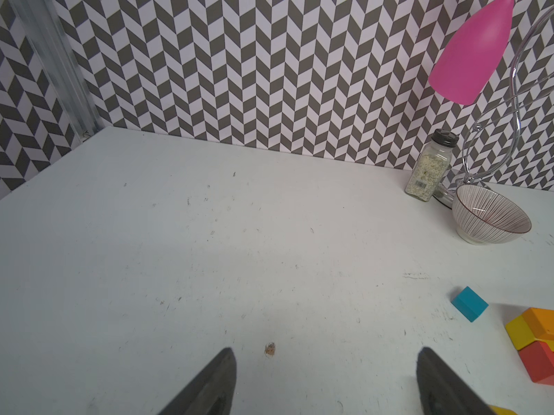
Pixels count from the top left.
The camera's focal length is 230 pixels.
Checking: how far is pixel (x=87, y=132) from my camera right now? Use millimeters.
It's roughly 531 millimeters from the lens.
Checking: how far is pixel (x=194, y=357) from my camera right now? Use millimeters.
It's roughly 209 millimeters from the lens.
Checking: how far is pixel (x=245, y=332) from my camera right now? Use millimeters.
It's roughly 224 millimeters from the lens.
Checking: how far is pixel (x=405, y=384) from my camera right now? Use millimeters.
It's roughly 186 millimeters from the lens.
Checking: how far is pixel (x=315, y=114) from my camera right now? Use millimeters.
It's roughly 480 millimeters from the lens.
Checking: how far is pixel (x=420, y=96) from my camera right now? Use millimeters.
It's roughly 441 millimeters from the lens.
